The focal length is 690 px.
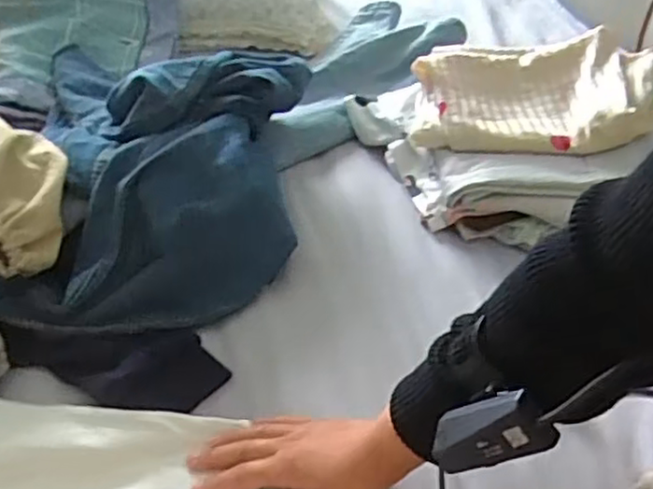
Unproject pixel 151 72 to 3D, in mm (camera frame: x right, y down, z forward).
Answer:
(-176, -172, 719)

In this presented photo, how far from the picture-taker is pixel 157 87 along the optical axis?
0.72 meters

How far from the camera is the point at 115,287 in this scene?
60.9 centimetres

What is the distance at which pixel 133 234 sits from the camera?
2.021 feet

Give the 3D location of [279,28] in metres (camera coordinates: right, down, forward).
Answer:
(-0.070, -0.324, 1.071)

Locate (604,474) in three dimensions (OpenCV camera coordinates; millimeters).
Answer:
(226, 188, 545)

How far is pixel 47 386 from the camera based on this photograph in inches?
22.39

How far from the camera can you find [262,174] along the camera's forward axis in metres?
0.73

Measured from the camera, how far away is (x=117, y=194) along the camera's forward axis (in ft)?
2.10

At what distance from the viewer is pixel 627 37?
3.745 feet

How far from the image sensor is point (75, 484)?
50.7cm

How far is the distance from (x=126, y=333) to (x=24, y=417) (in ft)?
0.35

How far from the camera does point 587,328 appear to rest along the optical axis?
36.3 centimetres

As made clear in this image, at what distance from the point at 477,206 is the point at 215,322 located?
0.999ft
